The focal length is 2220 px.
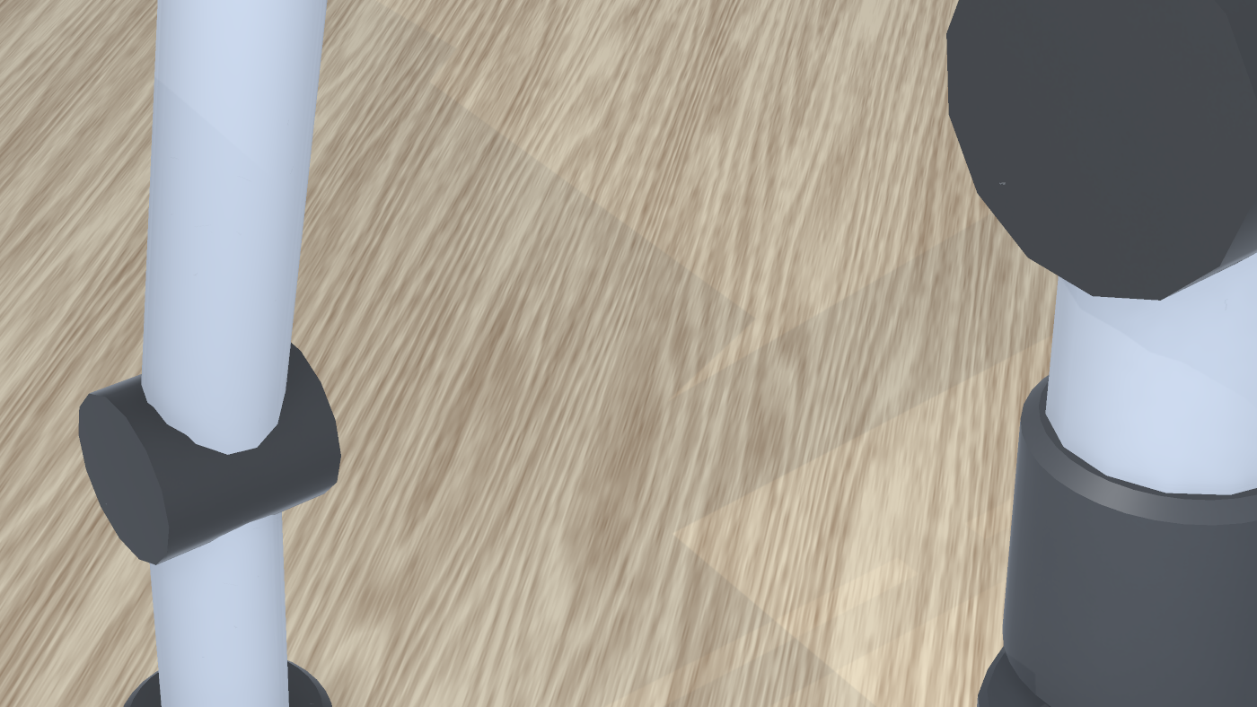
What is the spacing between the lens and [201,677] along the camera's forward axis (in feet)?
2.596

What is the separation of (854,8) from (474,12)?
24.7 centimetres

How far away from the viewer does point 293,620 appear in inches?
36.63

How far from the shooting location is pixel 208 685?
31.23 inches

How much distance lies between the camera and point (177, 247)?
67.1cm

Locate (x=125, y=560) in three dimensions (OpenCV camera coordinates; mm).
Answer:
(-217, 89, 955)

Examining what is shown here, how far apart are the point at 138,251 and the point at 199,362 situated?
18.54 inches

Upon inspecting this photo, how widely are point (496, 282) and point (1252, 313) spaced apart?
814mm

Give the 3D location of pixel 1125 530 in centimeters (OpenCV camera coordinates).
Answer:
(8.4, 3.0, 37.6)

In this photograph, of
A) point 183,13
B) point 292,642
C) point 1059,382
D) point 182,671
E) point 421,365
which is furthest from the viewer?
point 421,365

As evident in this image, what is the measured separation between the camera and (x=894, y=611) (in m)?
0.958

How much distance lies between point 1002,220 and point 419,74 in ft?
3.266

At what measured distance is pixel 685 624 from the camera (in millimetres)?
944

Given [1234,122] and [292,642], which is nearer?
[1234,122]

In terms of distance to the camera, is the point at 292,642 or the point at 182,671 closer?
the point at 182,671

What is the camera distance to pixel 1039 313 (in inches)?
45.55

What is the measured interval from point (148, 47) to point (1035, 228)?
1055mm

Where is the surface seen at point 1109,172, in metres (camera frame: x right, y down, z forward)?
(0.074, -0.028, 0.339)

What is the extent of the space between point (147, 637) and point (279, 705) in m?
0.121

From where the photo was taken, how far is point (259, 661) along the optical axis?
2.611 feet

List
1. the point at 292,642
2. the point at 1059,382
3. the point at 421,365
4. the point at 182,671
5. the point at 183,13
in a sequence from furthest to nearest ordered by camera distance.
1. the point at 421,365
2. the point at 292,642
3. the point at 182,671
4. the point at 183,13
5. the point at 1059,382

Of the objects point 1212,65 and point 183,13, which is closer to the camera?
point 1212,65

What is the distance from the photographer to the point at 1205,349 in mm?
358
